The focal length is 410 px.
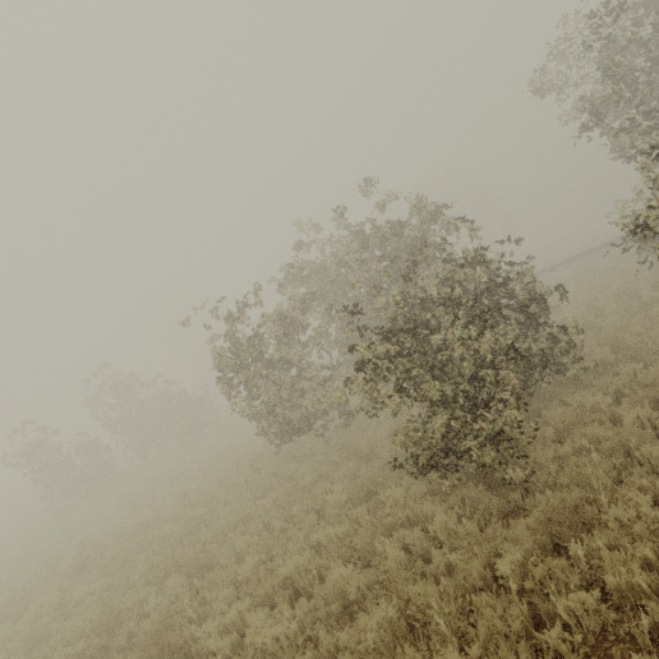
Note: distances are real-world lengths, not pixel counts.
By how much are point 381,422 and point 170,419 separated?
17.1 meters

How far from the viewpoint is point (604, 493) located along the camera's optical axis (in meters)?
5.86

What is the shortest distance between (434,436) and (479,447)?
772 millimetres

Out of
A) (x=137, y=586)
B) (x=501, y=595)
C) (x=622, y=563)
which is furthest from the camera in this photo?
(x=137, y=586)

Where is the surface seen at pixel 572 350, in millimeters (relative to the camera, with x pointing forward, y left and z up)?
(9760, -5695, -473)

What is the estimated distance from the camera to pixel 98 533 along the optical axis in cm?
1635

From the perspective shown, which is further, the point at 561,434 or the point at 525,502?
the point at 561,434

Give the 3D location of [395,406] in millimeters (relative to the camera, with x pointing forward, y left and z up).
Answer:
(6265, -985, -1153)

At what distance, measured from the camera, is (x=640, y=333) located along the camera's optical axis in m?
11.6

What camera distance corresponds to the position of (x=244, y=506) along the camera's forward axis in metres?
11.8

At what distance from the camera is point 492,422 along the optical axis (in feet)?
21.4

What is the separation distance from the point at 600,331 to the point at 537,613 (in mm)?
10583

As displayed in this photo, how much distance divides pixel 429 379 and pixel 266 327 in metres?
6.92

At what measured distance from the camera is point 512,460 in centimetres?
756

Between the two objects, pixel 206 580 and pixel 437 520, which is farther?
pixel 206 580

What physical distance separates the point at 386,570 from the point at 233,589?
10.4ft

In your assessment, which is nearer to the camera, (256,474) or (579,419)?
(579,419)

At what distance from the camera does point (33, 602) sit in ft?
39.6

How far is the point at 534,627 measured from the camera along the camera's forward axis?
4879mm

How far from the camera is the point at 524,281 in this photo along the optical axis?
379 inches

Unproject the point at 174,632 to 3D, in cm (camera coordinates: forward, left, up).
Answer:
(698, 257, -499)

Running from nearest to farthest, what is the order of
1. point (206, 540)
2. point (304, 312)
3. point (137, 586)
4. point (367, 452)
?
point (137, 586) < point (206, 540) < point (367, 452) < point (304, 312)
